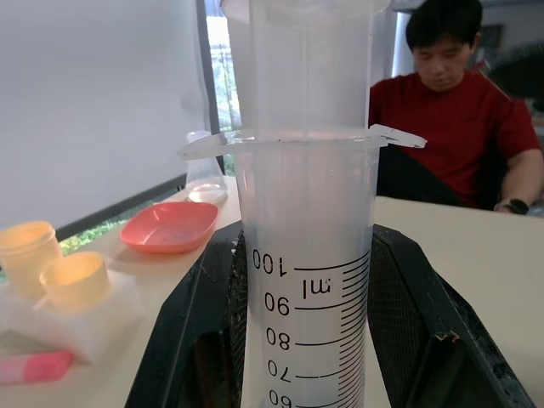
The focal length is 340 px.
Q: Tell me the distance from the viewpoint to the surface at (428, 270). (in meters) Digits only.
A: 0.069
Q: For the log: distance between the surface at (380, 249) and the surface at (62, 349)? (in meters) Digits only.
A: 0.368
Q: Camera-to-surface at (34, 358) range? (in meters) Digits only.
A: 0.322
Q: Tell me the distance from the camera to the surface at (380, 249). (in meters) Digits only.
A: 0.080
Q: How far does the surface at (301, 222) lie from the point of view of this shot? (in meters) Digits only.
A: 0.073
